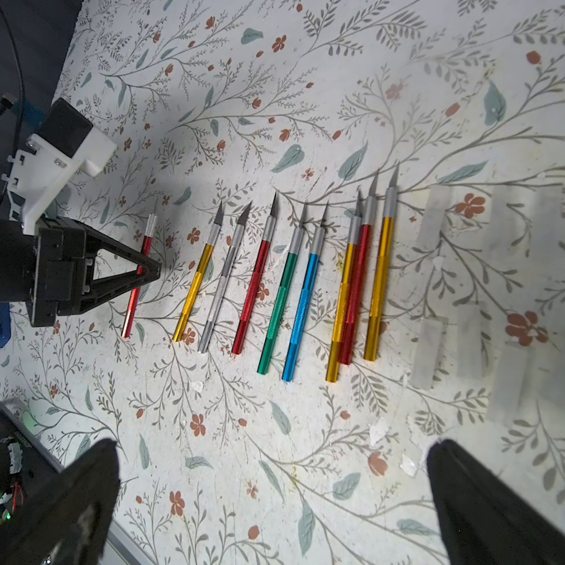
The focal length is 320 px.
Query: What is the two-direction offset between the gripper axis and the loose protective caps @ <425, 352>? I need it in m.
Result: Move the gripper 0.089m right and 0.039m down.
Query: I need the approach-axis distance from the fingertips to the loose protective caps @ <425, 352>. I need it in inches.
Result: Roughly 3.7in.
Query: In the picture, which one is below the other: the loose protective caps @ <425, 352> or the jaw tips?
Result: The jaw tips appear below the loose protective caps @ <425, 352> in the picture.
